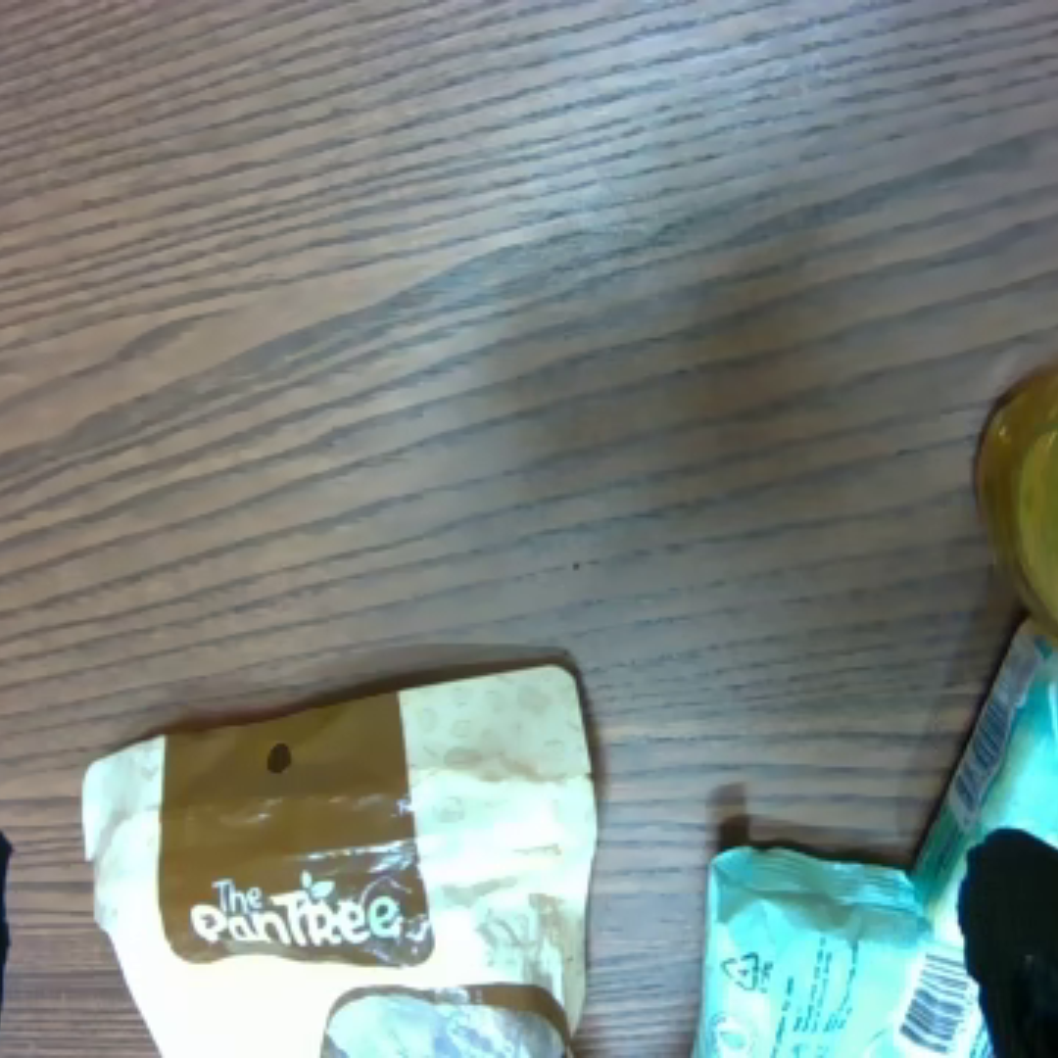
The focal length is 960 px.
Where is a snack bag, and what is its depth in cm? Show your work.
Location: (345, 847)
Opposite edges: (111, 934), (592, 854)
Span in the image = √((592 - 111)² + (934 - 854)²) = 488 px
Physical span ≈ 12.9 cm
Depth = focal length × physical span / span in the image = 960 × 12.9 / 488 = 25.4 cm
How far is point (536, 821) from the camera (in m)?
0.235
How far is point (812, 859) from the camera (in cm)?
24.0
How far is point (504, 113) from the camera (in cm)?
20.3
